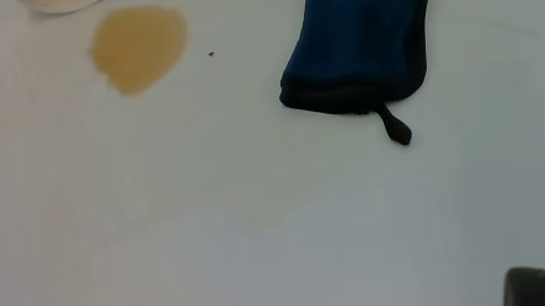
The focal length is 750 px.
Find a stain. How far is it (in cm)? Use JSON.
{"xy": [139, 44], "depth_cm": 60.7}
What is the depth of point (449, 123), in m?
0.539
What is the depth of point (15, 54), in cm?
61.1
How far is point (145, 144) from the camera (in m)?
0.554
